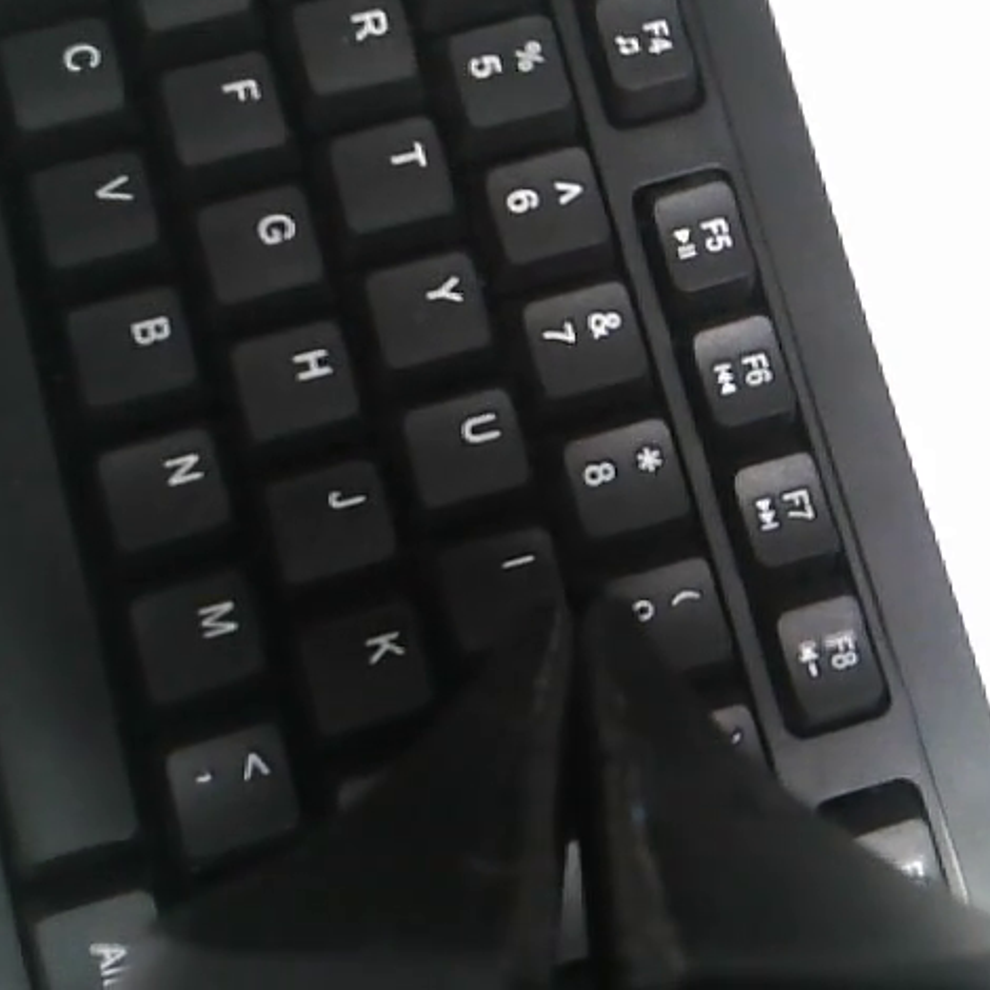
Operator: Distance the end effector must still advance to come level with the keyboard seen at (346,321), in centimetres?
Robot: 3.4 centimetres
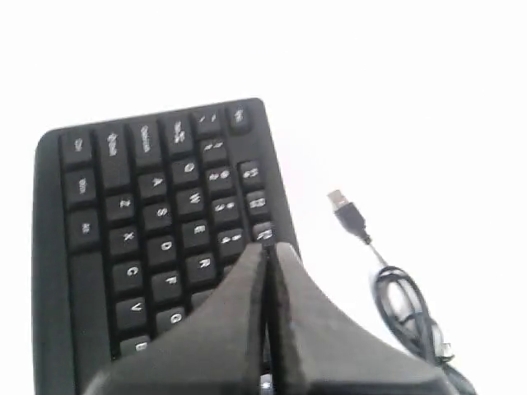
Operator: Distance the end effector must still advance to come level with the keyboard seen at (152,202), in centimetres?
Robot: 11.4 centimetres
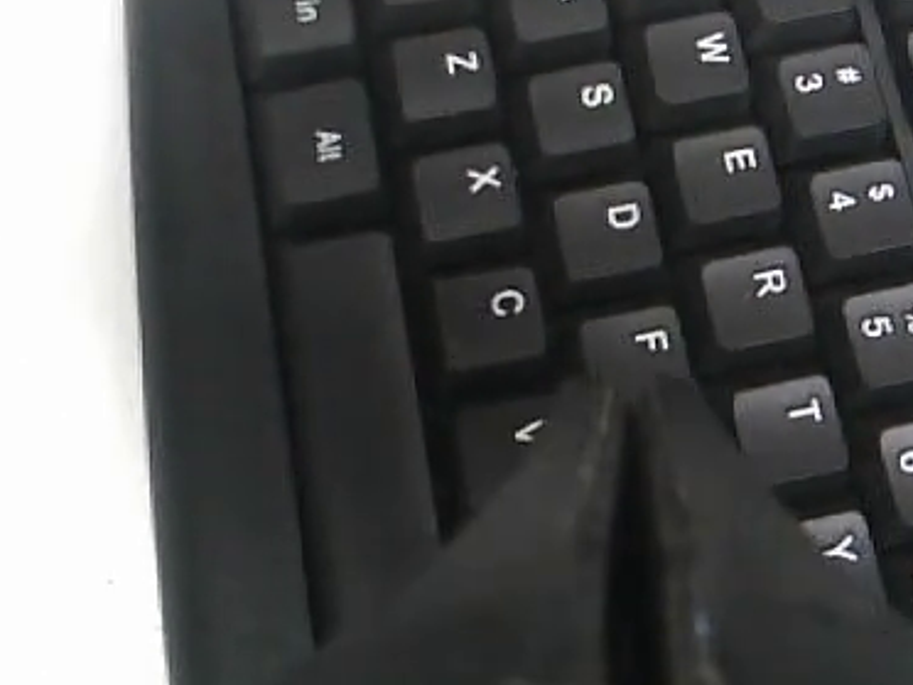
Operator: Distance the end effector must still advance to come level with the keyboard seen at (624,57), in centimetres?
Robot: 8.2 centimetres
